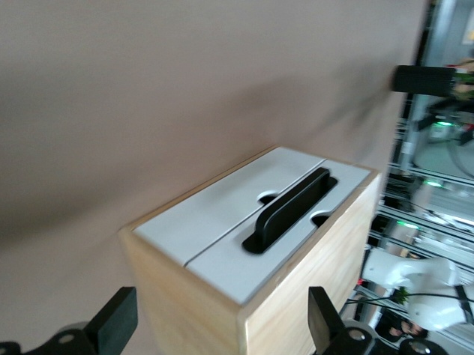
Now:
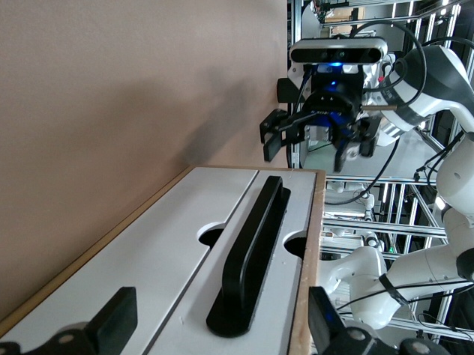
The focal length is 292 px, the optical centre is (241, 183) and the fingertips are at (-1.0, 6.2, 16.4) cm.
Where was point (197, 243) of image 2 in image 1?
[256, 201]
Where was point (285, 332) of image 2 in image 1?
[282, 262]
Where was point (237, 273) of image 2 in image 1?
[263, 222]
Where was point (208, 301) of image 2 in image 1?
[247, 234]
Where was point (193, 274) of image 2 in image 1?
[246, 218]
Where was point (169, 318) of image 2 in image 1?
[224, 236]
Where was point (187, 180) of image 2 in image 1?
[268, 156]
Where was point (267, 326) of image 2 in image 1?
[274, 256]
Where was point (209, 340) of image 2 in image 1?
[240, 252]
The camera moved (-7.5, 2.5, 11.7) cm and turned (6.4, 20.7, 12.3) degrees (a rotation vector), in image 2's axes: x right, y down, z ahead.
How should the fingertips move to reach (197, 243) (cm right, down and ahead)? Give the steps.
Same point in image 1: (256, 201)
Lens distortion: small
Corrected for the turn = (256, 201) rotated by (-6.4, -20.7, -12.3) degrees = (155, 244)
Shift in x = 155 - 197 = -42 px
Pixels from centre = 155 - 241 = -86 px
Depth = (focal length * move right - pixels from centre * move ahead) / shift = (292 * (-7.5) - (-86) * 11.7) / (-42) = (-2190 - (-1006.2)) / (-42) = -1183.8 / (-42) = 28.2 cm
Right of the camera = (x - centre x) * depth / focal length = (197 - 241) * 28.2 / 292 = -4.2 cm
Down from the camera = (y - centre y) * depth / focal length = (243 - 183) * 28.2 / 292 = 5.8 cm
Offset = (right, down, depth) - fingertips = (-4.2, 5.8, 28.2) - (-1.0, 6.2, 16.4) = (-3.2, -0.4, 11.8) cm
Is that point where the fingertips would close? no
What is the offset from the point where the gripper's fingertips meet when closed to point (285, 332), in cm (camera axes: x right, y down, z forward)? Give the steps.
Same point in image 1: (282, 262)
Lens distortion: small
Corrected for the turn = (282, 262) rotated by (-6.4, -20.7, -12.3) degrees = (196, 299)
Shift in x = 196 - 285 = -89 px
Pixels from centre = 196 - 241 = -45 px
Depth = (focal length * move right - pixels from centre * move ahead) / shift = (292 * (-7.5) - (-45) * 11.7) / (-89) = (-2190 - (-526.5)) / (-89) = -1663.5 / (-89) = 18.7 cm
Right of the camera: about 2.8 cm
Down from the camera: about 9.7 cm
Offset = (right, down, depth) - fingertips = (2.8, 9.7, 18.7) - (-1.0, 6.2, 16.4) = (3.8, 3.5, 2.3) cm
Is that point where the fingertips would close? no
